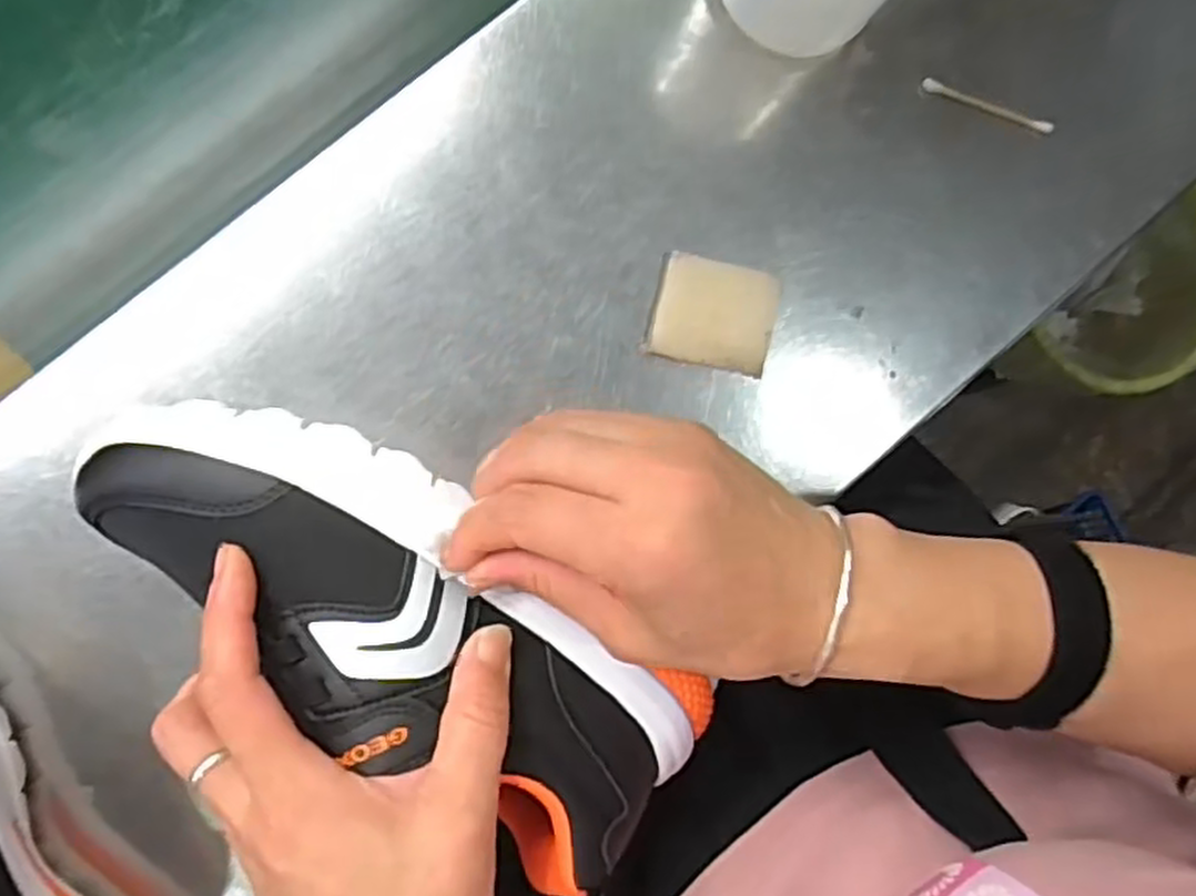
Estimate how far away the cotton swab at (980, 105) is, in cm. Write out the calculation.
Edge pixels: (920, 83), (1053, 130)
Actual size ≈ 6.8 cm
Apparent size = √((1053 − 920)² + (130 − 83)²) = 141 px
Focal length ≈ 850 px
Distance = focal length × actual size ÷ apparent size = 850 × 6.8 ÷ 141 = 41.0 cm
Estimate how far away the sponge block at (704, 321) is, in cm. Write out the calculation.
Edge pixels: (654, 298), (774, 326)
Actual size ≈ 5.7 cm
Apparent size = √((774 − 654)² + (326 − 298)²) = 123 px
Distance = focal length × actual size ÷ apparent size = 850 × 5.7 ÷ 123 = 39.4 cm
